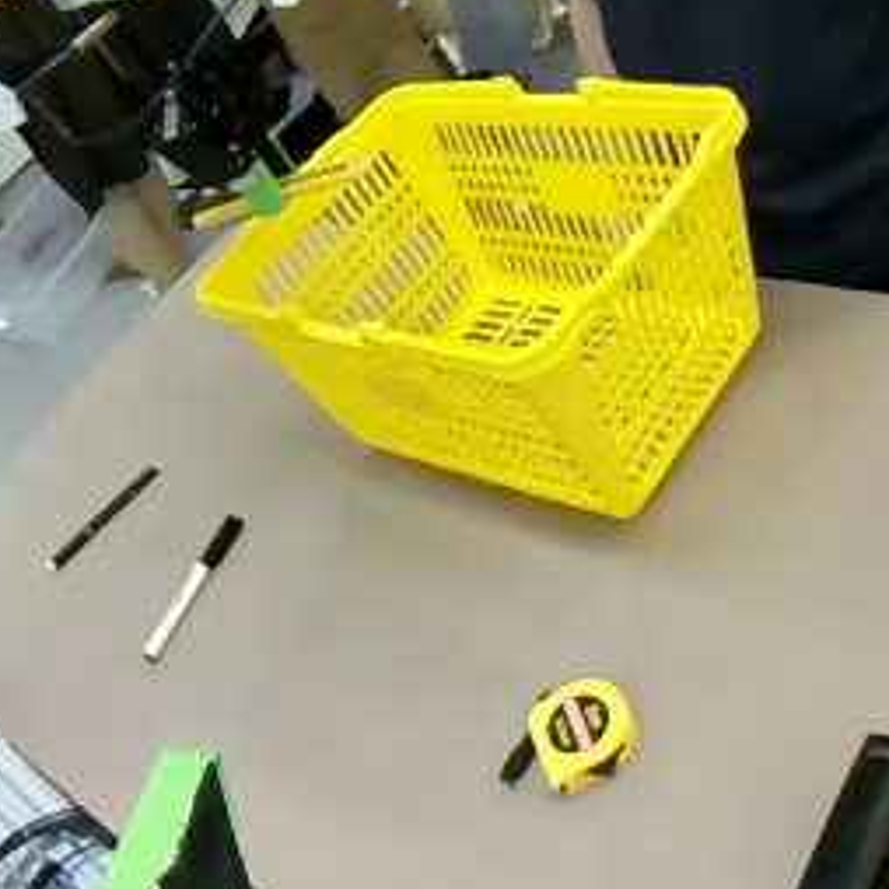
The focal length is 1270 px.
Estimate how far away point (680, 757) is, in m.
0.687
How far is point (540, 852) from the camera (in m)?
0.678
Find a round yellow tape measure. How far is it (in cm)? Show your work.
Pixel: (579, 722)
Edges: (557, 784), (607, 684)
Apparent size = √((607 − 557)² + (784 − 684)²) = 112 px
True size ≈ 6.5 cm
Depth = focal length × true size / apparent size = 1270 × 6.5 / 112 = 73.7 cm
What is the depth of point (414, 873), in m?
0.698
